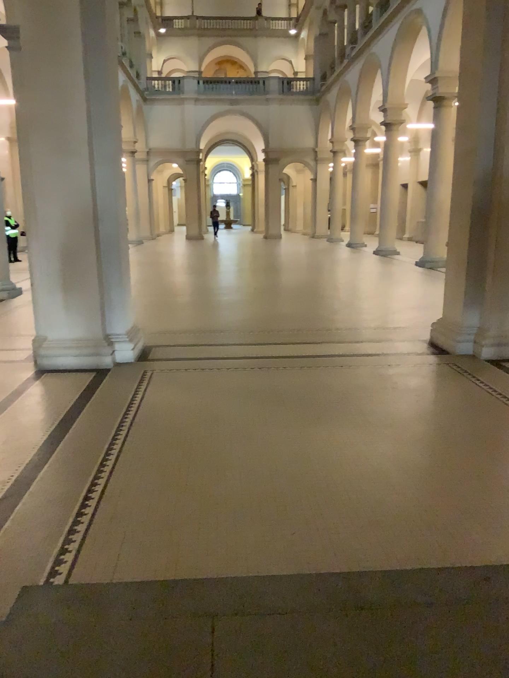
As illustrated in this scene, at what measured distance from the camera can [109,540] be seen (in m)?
2.61

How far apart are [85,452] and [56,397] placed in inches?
46.9

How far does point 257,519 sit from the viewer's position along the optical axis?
2.78m

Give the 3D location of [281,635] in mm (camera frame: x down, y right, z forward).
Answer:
(1098, 100, 2033)

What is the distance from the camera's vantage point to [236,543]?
2.59 m

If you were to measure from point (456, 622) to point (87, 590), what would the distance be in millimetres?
1434

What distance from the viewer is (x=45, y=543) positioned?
258 centimetres

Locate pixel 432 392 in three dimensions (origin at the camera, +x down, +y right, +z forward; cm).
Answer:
(49, 146, 460)

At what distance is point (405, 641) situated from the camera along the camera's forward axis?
201 cm

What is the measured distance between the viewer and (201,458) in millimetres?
3467

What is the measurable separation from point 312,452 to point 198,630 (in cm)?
161

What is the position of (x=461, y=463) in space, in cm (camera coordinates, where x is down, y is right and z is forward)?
(78, 123, 334)

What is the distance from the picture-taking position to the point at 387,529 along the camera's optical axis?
268 cm

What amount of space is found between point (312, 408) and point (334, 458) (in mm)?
889

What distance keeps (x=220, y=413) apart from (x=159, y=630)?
222 cm

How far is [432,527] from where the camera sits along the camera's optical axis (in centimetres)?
270

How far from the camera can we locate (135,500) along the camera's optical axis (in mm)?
2961
